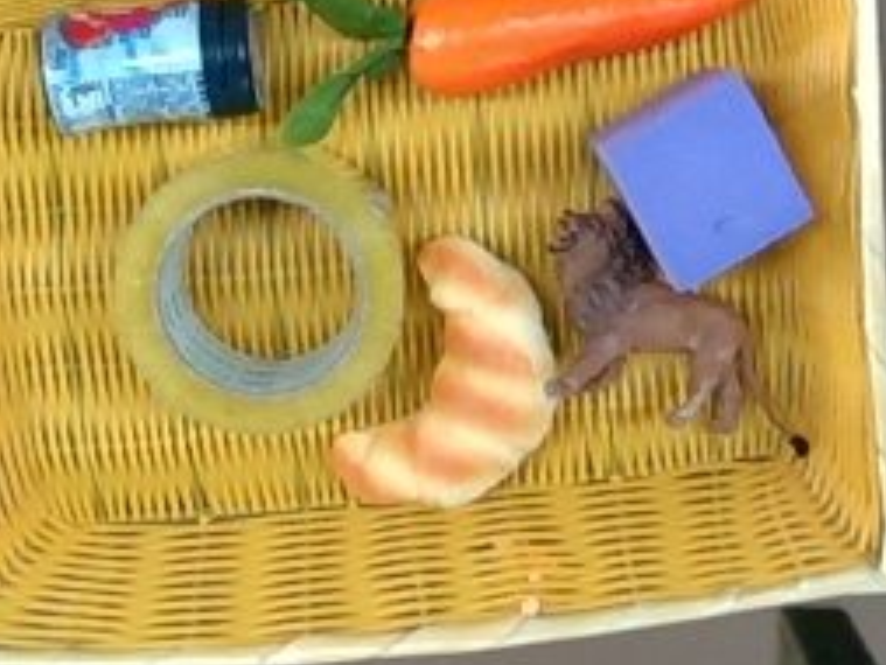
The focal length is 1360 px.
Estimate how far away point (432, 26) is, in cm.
52.3
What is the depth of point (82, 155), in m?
0.565
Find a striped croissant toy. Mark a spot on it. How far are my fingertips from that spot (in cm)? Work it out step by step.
Where the fingertips would meet: at (392, 638), depth ≈ 16.4 cm
Striped croissant toy: at (485, 418), depth ≈ 54.3 cm
Ahead = object depth - fingertip depth = 54.3 - 16.4 = 37.9 cm
Right of the fingertips ≈ 1.2 cm
Down from the fingertips ≈ 5.0 cm
Distance = sqrt(ahead^2 + right^2 + down^2) = sqrt(37.9^2 + 1.2^2 + 5.0^2) = 38.2 cm
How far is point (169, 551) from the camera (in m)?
0.574
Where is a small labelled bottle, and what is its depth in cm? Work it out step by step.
Pixel: (180, 61)
Edges: (44, 74), (257, 53)
Size in pixels = sqrt((257 - 44)^2 + (74 - 53)^2) = 214 px
Real size ≈ 8.1 cm
Distance = focal length * real size / size in pixels = 1360 * 8.1 / 214 = 51.5 cm
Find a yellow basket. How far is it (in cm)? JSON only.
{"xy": [117, 533], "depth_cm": 58.4}
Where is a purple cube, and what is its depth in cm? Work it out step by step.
Pixel: (695, 159)
Edges: (660, 95), (749, 258)
Size in pixels = sqrt((749 - 660)^2 + (258 - 95)^2) = 186 px
Real size ≈ 7.0 cm
Distance = focal length * real size / size in pixels = 1360 * 7.0 / 186 = 51.2 cm
